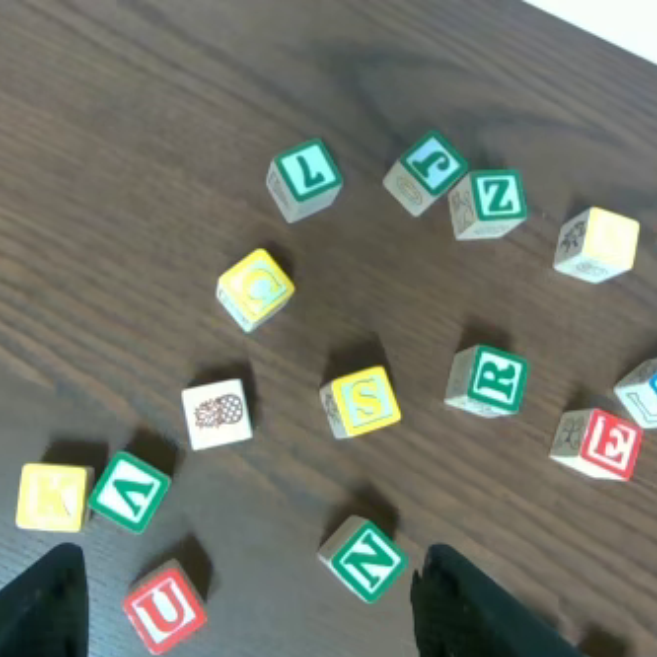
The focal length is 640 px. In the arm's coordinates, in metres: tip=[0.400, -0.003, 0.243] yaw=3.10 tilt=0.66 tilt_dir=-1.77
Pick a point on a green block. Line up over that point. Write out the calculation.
Green block: at (131, 490)
Going straight down, the gripper lands at: (187, 508)
Error right in the picture: about -0.027 m
Error up in the picture: about 0.009 m
Picture right, in the arm's axes = (cos(yaw), sin(yaw)) = (cos(3.10), sin(3.10)) = (-0.999, 0.042)
Picture up, in the arm's axes = (-sin(yaw), cos(yaw)) = (-0.042, -0.999)
Move = error right * picture right + error up * picture up = -0.027 * (-0.999, 0.042) + 0.009 * (-0.042, -0.999) = (0.027, -0.010) m
Goal = tip + move = (0.400, -0.003) + (0.027, -0.010) = (0.427, -0.013) m
Length of the move = sqrt(0.027^2 + (-0.010)^2) = 0.029 m
Lined up already (within 0.02 m)? 0.029 >= 0.02, so no
